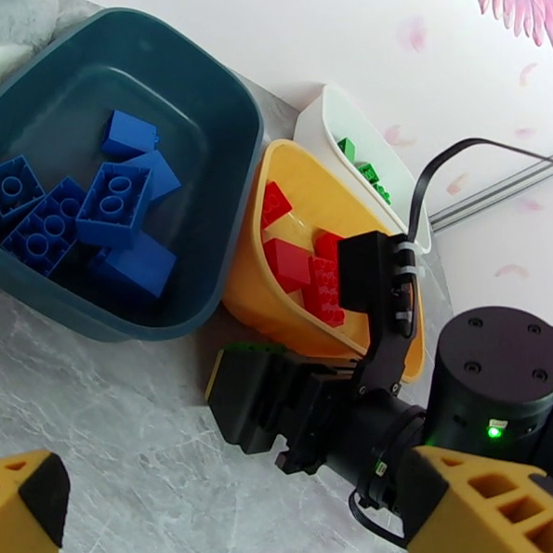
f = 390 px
| lateral correction for the white container @ (322, 119) (centimeters) | 9 right |
| the teal container @ (125, 61) offset from gripper (L/R) (centimeters) | 9 left |
| depth of the yellow container @ (255, 299) (centimeters) | 25 |
| the yellow container @ (255, 299) lateral side relative to the gripper | right |
| the teal container @ (125, 61) height off gripper centerline, wrist view (centimeters) | 12 up |
| up/down move to align with the white container @ (322, 119) (tool frame) (centimeters) | 6 up |
| the teal container @ (125, 61) forward separation from the fingertips along the approach axis (centimeters) | 28 |
